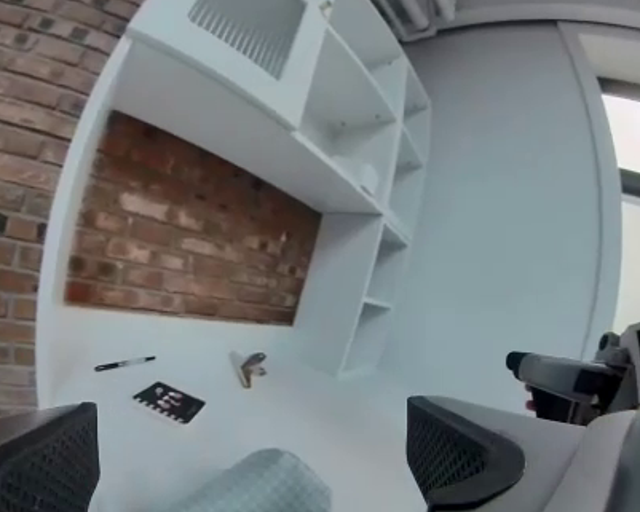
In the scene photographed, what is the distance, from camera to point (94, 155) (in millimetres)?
378

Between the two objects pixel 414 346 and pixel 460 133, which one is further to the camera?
pixel 460 133

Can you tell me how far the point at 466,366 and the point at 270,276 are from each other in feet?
2.663

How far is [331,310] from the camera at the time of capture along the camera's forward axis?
0.769 m

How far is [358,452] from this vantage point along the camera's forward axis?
0.353m

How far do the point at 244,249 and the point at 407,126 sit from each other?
917 mm

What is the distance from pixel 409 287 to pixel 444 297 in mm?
137

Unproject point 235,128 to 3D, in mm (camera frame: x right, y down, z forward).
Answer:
(-151, -251, 427)

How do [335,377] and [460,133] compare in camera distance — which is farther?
[460,133]

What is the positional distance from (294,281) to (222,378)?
54.1 centimetres

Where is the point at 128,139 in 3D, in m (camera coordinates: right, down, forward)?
(-0.426, -0.294, 0.434)

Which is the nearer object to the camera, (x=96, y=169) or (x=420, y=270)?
(x=96, y=169)

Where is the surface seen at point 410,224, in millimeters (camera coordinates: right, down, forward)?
(360, -128, 977)

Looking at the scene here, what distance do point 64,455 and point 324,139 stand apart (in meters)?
0.976

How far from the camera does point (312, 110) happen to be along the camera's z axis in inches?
31.61

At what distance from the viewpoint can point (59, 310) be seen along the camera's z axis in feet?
0.949

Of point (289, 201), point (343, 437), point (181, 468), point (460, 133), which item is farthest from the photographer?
point (460, 133)

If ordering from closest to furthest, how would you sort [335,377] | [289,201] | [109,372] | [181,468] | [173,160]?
1. [181,468]
2. [109,372]
3. [173,160]
4. [335,377]
5. [289,201]

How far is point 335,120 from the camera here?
0.839 meters

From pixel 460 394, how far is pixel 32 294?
4.428 ft

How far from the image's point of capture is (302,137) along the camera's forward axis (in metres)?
0.448

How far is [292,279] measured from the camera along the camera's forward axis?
947mm

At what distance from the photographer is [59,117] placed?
0.301m
